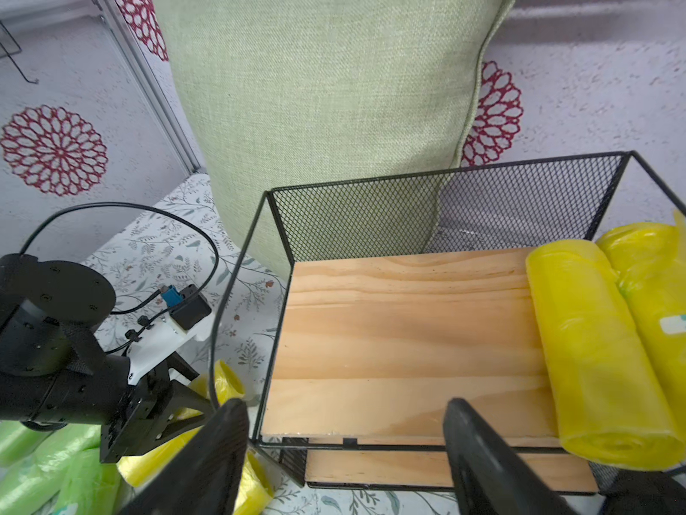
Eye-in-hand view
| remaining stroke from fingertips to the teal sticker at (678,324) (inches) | 3 |
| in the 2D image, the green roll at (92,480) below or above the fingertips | below |
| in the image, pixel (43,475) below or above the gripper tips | below |
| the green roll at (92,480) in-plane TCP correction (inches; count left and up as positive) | [+11, -10] |
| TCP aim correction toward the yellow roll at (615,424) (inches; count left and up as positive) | [-5, -2] |
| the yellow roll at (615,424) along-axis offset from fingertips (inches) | 1 |
